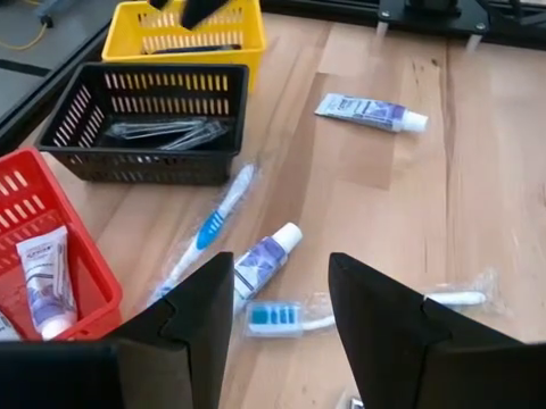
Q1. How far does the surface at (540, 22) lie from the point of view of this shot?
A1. About 44.0 centimeters

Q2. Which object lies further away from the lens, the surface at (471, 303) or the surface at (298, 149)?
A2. The surface at (298, 149)

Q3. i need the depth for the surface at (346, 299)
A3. About 9.2 centimeters

